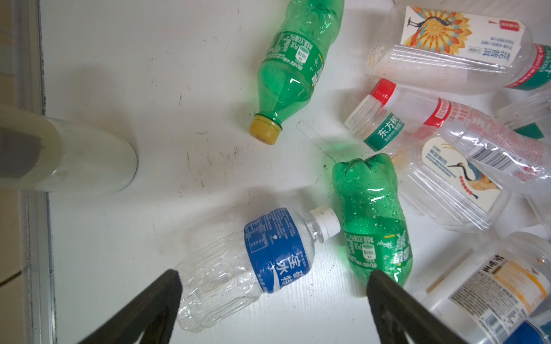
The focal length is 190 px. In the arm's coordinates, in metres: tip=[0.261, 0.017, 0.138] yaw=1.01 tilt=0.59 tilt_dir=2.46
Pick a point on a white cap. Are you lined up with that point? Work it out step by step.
White cap: pixel (324, 214)
Where the gripper would land: (265, 246)
Offset right in the picture ≈ 0.058 m
Offset up in the picture ≈ 0.024 m
Picture right, in the arm's axes = (cos(yaw), sin(yaw)) = (cos(1.01), sin(1.01)) = (0.532, 0.847)
Picture up, in the arm's axes = (-sin(yaw), cos(yaw)) = (-0.847, 0.532)
Move = offset right * picture right + offset up * picture up = 0.058 * (0.532, 0.847) + 0.024 * (-0.847, 0.532) = (0.011, 0.062) m
Goal = tip + move = (0.261, 0.017) + (0.011, 0.062) = (0.272, 0.079) m
Distance to move = sqrt(0.011^2 + 0.062^2) = 0.063 m
Lined up (within 0.02 m)? 0.063 >= 0.02, so no
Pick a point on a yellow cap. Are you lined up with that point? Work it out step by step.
Yellow cap: pixel (265, 130)
Where the gripper would land: (265, 246)
Offset right in the picture ≈ -0.001 m
Offset up in the picture ≈ 0.100 m
Picture right, in the arm's axes = (cos(yaw), sin(yaw)) = (cos(1.01), sin(1.01)) = (0.532, 0.847)
Picture up, in the arm's axes = (-sin(yaw), cos(yaw)) = (-0.847, 0.532)
Move = offset right * picture right + offset up * picture up = -0.001 * (0.532, 0.847) + 0.100 * (-0.847, 0.532) = (-0.085, 0.052) m
Goal = tip + move = (0.261, 0.017) + (-0.085, 0.052) = (0.176, 0.069) m
Distance to move = sqrt((-0.085)^2 + 0.052^2) = 0.100 m
Lined up (within 0.02 m)? 0.100 >= 0.02, so no
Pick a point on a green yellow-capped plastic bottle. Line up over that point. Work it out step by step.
Green yellow-capped plastic bottle: pixel (291, 67)
Where the gripper would land: (265, 246)
Offset right in the picture ≈ 0.022 m
Offset up in the picture ≈ 0.151 m
Picture right, in the arm's axes = (cos(yaw), sin(yaw)) = (cos(1.01), sin(1.01)) = (0.532, 0.847)
Picture up, in the arm's axes = (-sin(yaw), cos(yaw)) = (-0.847, 0.532)
Move = offset right * picture right + offset up * picture up = 0.022 * (0.532, 0.847) + 0.151 * (-0.847, 0.532) = (-0.116, 0.099) m
Goal = tip + move = (0.261, 0.017) + (-0.116, 0.099) = (0.145, 0.116) m
Distance to move = sqrt((-0.116)^2 + 0.099^2) = 0.153 m
Lined up to begin with (within 0.02 m)? 0.153 >= 0.02, so no
